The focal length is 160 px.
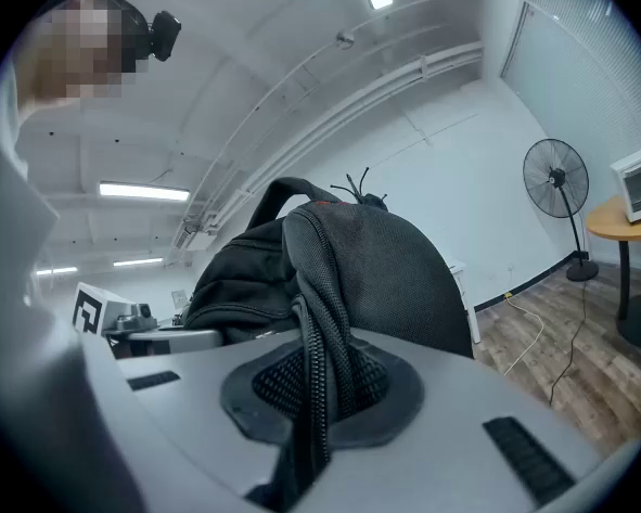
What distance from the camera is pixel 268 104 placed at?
1837 millimetres

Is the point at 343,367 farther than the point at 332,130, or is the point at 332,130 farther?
the point at 332,130

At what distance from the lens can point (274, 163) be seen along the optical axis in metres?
2.038

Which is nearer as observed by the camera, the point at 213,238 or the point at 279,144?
the point at 279,144

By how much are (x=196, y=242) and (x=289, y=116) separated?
133.88 inches

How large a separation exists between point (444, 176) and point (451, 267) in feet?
3.524

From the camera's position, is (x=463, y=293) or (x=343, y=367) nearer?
(x=343, y=367)

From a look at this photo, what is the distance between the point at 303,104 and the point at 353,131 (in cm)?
98.3

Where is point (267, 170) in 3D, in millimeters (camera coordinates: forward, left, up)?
(2142, 777, 1226)

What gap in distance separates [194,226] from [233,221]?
36.46 inches

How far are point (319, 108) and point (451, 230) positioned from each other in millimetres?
2474

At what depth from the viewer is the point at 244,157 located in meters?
2.206

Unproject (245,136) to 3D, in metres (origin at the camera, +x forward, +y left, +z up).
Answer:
(2.202, 1.260, 1.965)

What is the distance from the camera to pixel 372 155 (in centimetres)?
183.8

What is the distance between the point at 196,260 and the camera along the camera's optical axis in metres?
4.995

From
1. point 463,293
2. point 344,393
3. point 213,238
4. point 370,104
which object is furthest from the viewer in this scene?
point 213,238

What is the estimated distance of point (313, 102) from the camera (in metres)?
1.926

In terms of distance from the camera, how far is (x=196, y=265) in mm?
5023

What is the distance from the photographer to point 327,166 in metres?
2.187

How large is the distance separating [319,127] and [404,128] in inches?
42.06

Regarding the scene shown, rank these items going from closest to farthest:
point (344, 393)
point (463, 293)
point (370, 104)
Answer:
1. point (344, 393)
2. point (463, 293)
3. point (370, 104)

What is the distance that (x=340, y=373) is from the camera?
0.084 meters

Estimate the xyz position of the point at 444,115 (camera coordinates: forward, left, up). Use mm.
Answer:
(1271, -1479, 1709)
